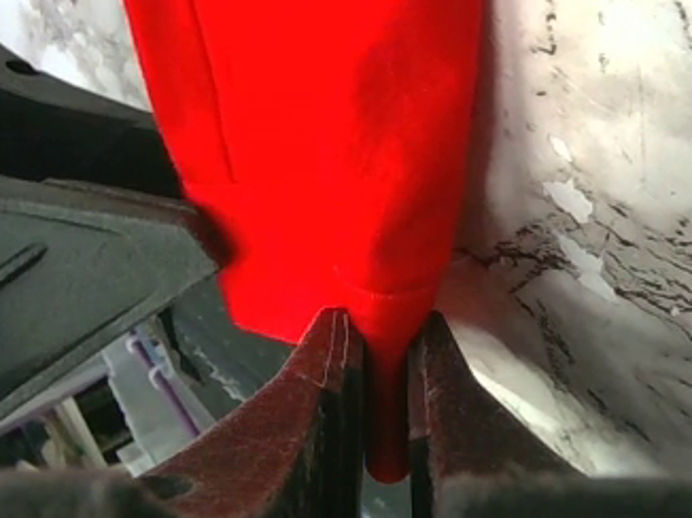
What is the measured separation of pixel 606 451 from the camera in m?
0.14

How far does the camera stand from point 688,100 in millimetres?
89

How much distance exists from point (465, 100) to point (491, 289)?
42 mm

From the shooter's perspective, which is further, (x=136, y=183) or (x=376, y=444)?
(x=136, y=183)

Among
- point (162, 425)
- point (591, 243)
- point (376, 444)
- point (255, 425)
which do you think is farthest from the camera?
point (162, 425)

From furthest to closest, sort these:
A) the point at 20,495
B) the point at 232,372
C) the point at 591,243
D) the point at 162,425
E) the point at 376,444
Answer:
the point at 162,425, the point at 232,372, the point at 376,444, the point at 591,243, the point at 20,495

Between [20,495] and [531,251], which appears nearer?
[20,495]

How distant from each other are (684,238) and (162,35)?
0.341 ft

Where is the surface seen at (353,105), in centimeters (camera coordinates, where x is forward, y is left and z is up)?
(11.6, -0.1, 2.2)

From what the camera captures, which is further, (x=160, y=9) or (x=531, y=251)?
(x=160, y=9)

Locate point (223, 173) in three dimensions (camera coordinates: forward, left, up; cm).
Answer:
(16.4, 2.3, 1.7)

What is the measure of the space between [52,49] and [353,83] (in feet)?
1.02

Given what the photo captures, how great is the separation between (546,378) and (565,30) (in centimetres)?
6.6

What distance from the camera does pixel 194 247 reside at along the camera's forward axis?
0.552ft

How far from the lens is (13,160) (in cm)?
21.6

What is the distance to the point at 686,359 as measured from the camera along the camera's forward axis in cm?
11.0

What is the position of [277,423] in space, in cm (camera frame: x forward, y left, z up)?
(9.3, 0.7, -1.8)

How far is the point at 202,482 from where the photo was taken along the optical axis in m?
0.08

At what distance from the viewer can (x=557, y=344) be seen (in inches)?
5.37

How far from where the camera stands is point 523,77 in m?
0.11

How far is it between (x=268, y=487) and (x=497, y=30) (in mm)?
70

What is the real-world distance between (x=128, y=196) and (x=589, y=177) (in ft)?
0.33

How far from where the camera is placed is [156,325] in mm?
441
